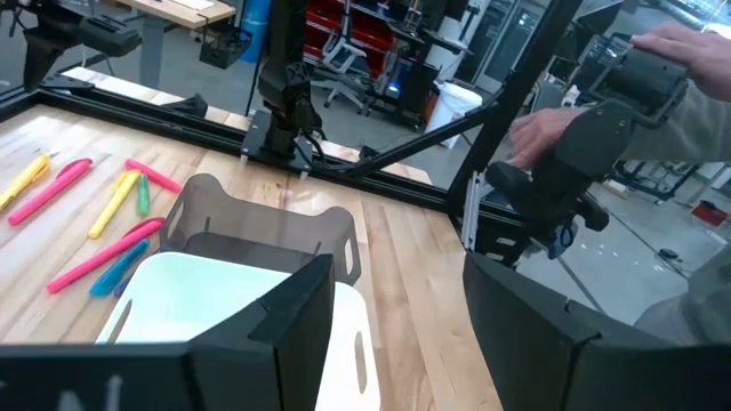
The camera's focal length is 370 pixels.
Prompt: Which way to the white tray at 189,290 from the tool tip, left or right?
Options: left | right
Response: left

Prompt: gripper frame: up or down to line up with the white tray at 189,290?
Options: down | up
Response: down

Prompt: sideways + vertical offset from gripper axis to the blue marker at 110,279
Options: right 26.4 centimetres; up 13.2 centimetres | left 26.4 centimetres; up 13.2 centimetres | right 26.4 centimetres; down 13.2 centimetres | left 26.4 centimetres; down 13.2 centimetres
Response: left 26.4 centimetres; down 13.2 centimetres

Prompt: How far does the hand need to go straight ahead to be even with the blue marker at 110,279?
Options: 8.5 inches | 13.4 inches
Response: 8.5 inches

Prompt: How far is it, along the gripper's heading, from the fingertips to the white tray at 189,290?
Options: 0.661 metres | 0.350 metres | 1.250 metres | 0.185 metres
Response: 0.185 metres

